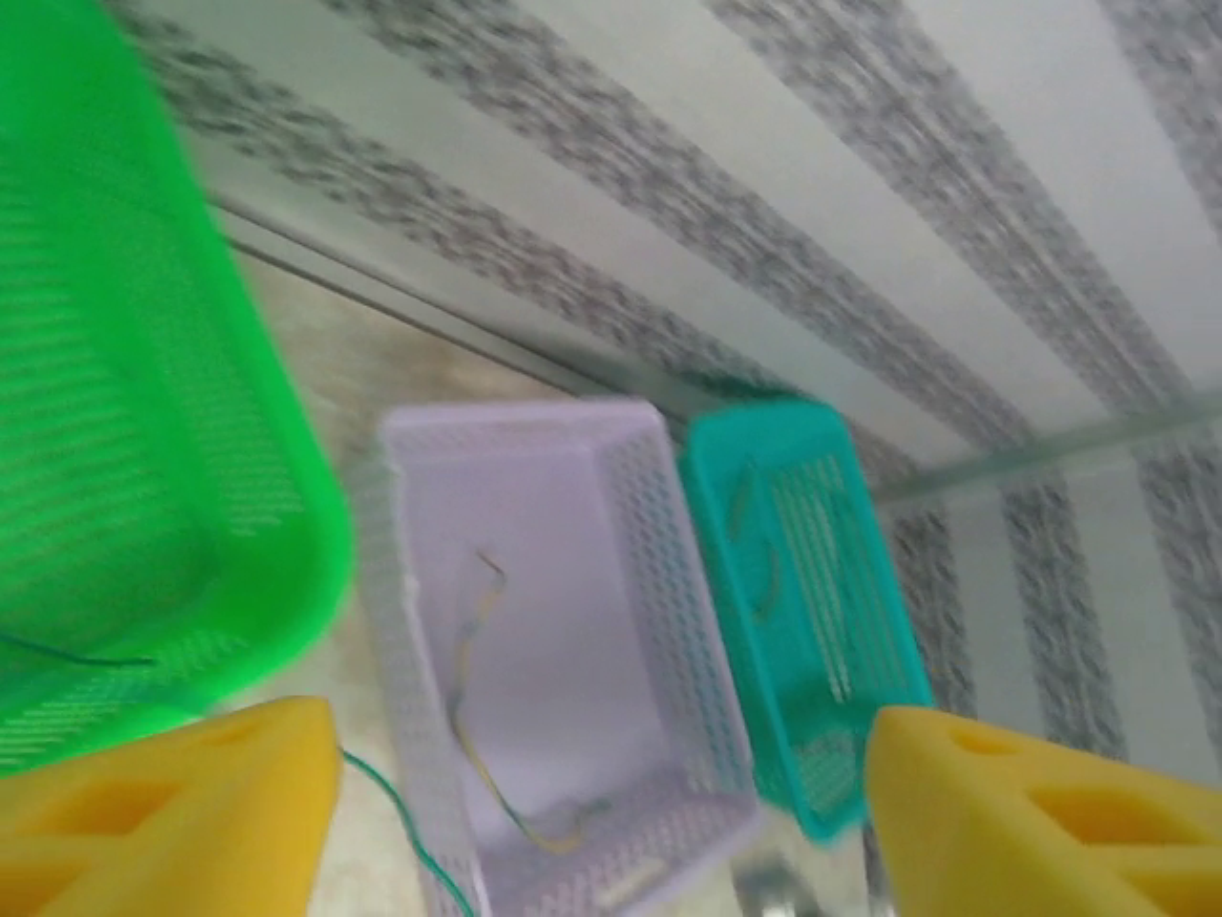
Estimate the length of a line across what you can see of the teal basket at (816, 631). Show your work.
Physical size ≈ 35.9 cm
Opposite edges: (763, 405), (863, 817)
Apparent size = √((863 - 763)² + (817 - 405)²) = 424 px
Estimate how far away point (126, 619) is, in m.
0.393
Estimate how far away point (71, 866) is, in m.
0.059
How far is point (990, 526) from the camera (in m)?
0.852
